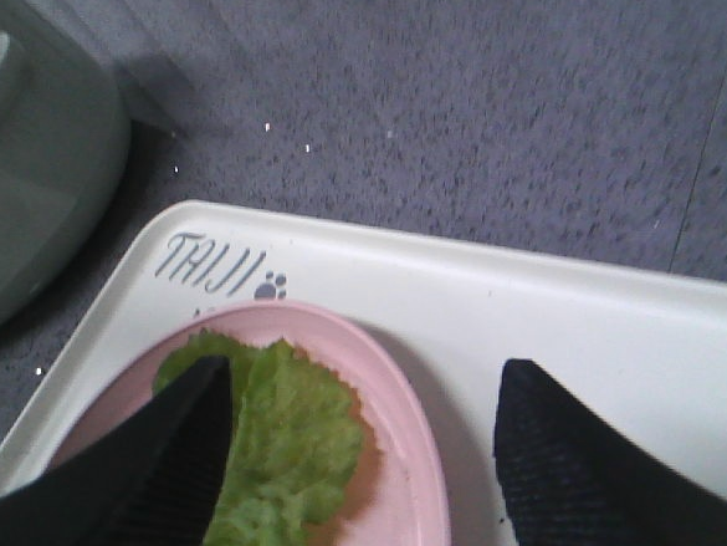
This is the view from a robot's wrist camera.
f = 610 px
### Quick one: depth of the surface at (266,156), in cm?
39.3 centimetres

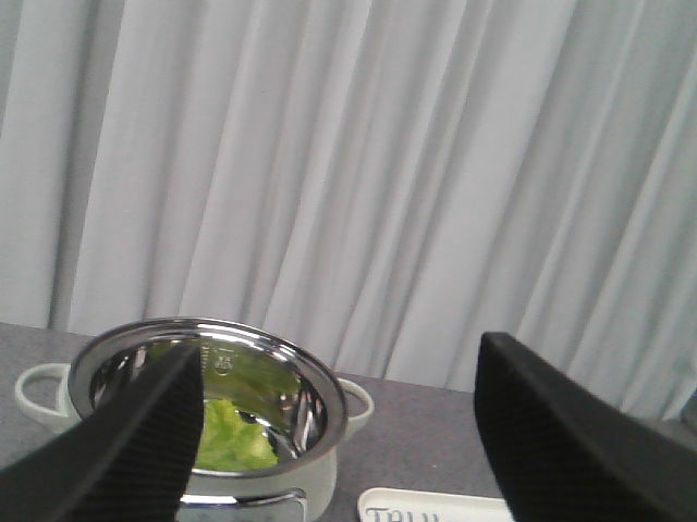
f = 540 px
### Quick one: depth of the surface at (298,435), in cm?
50.5 centimetres

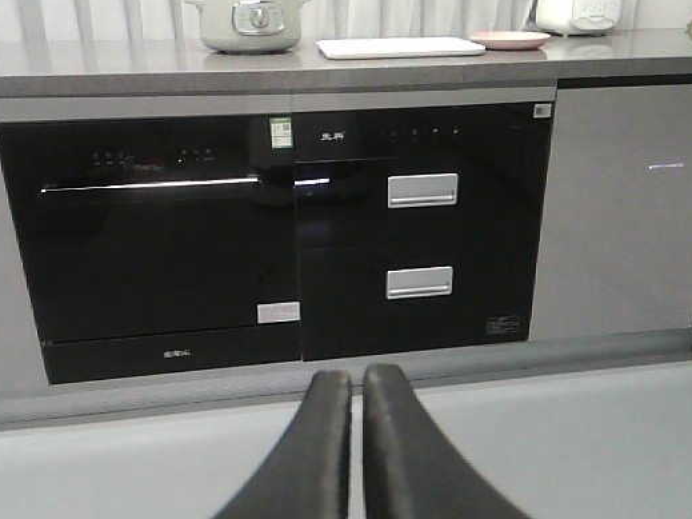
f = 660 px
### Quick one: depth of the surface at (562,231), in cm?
160.4 centimetres

